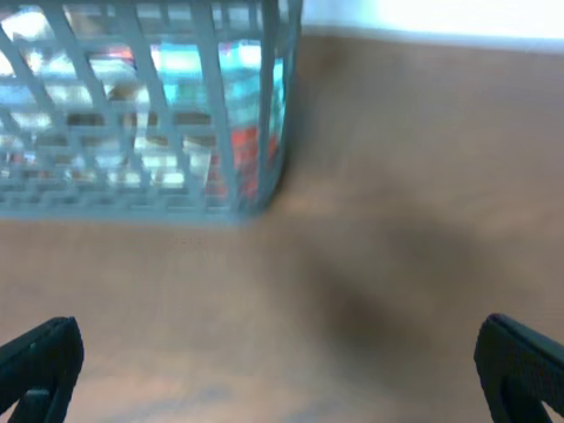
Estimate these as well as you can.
If I'm looking through this camera, how far away is the spot at [159, 303]? Answer in inches. Answer: 13.6
Tell which is farther away: the spot at [388, 169] or the spot at [199, 66]. Answer: spot at [388, 169]
I'd like the distance from the camera to the spot at [163, 234]. Answer in inches. Answer: 15.1
